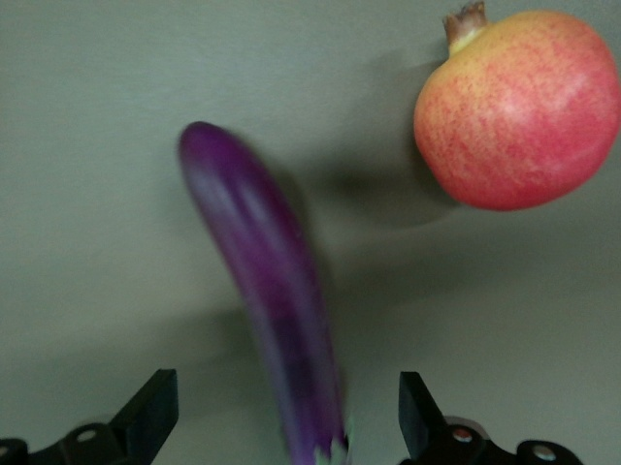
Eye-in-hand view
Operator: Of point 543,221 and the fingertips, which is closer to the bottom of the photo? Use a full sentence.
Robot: The fingertips are closer to the bottom edge than point 543,221.
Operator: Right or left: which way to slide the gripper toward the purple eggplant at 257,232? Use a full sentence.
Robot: Relative to my fingers, the purple eggplant at 257,232 is on my left.
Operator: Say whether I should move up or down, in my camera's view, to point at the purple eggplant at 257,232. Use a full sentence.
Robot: Pointing the TCP at the purple eggplant at 257,232 means moving it in the image up.
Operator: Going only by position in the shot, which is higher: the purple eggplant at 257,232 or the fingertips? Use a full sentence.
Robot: The purple eggplant at 257,232 is higher in the shot.
